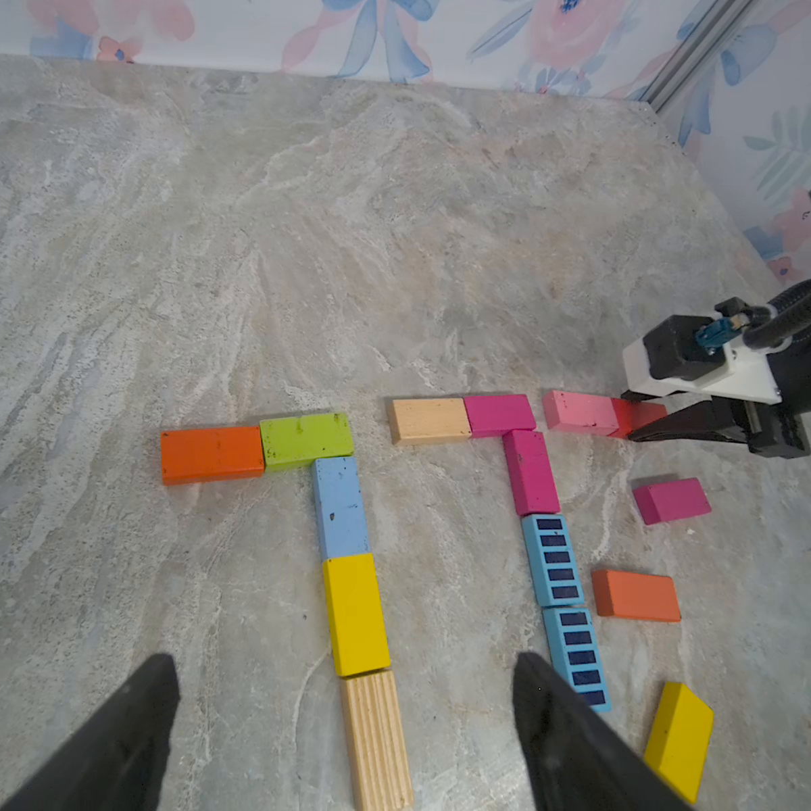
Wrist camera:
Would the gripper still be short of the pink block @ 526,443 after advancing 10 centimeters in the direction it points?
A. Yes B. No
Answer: A
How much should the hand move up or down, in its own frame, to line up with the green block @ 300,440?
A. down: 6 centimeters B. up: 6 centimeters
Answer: A
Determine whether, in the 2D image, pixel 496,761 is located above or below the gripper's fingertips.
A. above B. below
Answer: B
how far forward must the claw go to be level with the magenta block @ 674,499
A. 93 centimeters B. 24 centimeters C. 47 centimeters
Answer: B
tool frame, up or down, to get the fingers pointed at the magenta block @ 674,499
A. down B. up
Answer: A
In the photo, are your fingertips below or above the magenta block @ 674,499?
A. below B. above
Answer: A
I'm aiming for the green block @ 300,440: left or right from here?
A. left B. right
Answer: A
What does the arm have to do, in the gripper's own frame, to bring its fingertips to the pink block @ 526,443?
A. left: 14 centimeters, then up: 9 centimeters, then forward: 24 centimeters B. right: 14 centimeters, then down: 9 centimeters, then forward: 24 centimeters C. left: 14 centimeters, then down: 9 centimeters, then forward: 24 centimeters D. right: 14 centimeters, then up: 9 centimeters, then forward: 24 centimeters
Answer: B
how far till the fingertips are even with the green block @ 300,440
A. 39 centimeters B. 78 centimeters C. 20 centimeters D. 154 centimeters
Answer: C
